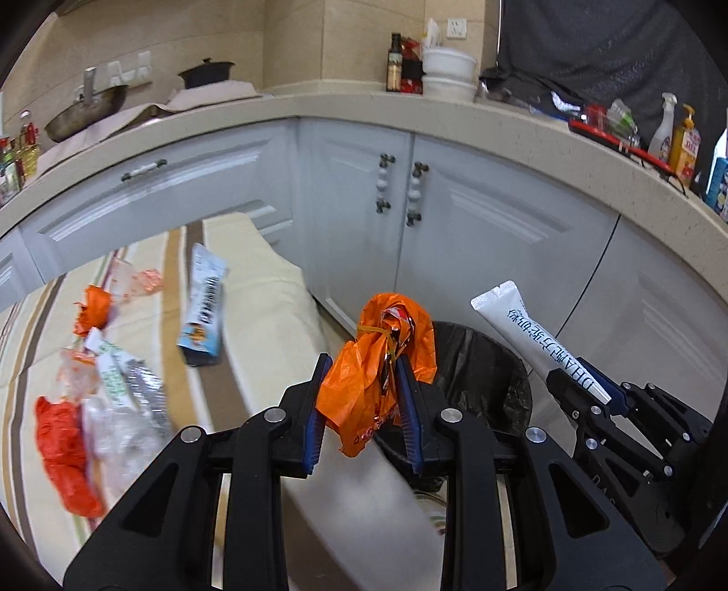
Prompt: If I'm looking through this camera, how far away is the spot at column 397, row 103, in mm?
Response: Looks like 369 millimeters.

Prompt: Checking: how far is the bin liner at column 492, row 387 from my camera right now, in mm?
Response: Looks like 433 millimeters.

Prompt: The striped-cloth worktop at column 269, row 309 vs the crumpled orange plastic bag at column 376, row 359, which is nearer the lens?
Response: I'd say the crumpled orange plastic bag.

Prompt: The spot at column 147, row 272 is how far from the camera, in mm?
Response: About 252 millimeters.

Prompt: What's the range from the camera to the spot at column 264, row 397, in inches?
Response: It's 6.8 inches away.

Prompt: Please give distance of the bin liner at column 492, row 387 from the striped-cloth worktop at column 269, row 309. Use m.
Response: It's about 0.390 meters.

